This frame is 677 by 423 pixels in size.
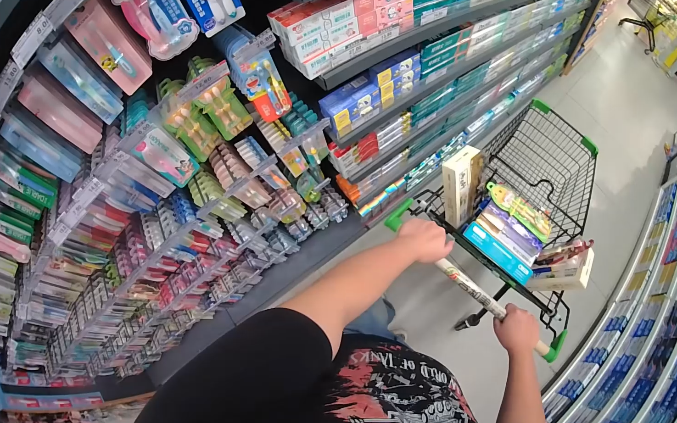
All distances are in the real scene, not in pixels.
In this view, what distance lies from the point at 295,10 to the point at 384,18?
0.660ft

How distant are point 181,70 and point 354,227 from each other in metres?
1.08

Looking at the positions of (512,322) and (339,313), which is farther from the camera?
(512,322)

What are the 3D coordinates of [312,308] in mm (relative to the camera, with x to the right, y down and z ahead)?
(-29, 106, 295)

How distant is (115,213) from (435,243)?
872 millimetres

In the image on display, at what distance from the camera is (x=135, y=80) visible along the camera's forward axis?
0.37 m

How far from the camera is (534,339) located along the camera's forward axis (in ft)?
1.43

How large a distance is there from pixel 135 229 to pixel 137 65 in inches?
22.45

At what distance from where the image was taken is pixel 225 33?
1.532ft

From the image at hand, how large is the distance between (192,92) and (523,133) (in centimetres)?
120.8

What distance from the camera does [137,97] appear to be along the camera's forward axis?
0.47m

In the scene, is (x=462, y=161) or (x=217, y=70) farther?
(x=462, y=161)

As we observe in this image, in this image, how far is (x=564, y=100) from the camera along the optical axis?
1.49 meters

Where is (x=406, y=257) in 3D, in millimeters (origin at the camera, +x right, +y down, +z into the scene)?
(117, 81, 476)

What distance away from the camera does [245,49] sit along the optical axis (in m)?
0.40

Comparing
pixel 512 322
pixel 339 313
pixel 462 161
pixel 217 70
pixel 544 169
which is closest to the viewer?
pixel 339 313

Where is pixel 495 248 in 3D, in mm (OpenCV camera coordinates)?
(379, 95, 607)

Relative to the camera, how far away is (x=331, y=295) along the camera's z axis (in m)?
0.32

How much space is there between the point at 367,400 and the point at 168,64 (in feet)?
2.06

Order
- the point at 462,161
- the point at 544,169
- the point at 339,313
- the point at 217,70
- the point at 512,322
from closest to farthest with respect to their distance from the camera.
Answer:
the point at 339,313 < the point at 217,70 < the point at 512,322 < the point at 462,161 < the point at 544,169

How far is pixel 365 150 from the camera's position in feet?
3.06

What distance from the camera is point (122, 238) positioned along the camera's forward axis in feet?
2.35
